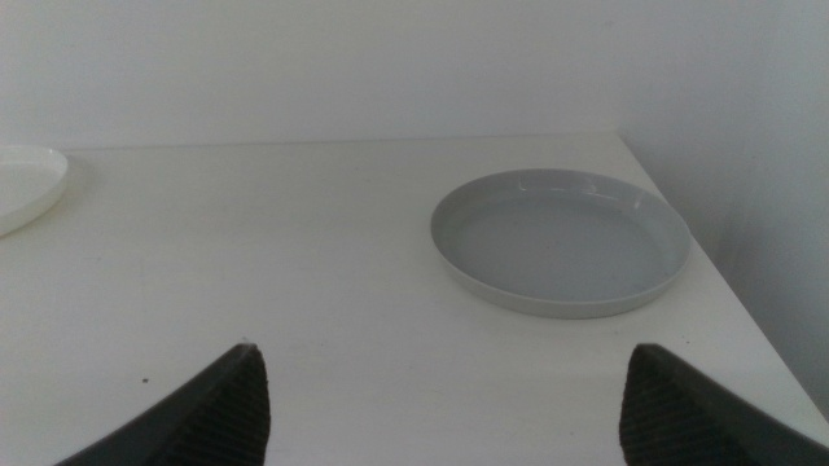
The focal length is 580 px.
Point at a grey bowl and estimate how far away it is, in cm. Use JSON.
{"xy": [560, 240], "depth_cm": 44.3}
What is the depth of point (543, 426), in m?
0.304
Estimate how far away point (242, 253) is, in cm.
44.6
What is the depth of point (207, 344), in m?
0.361
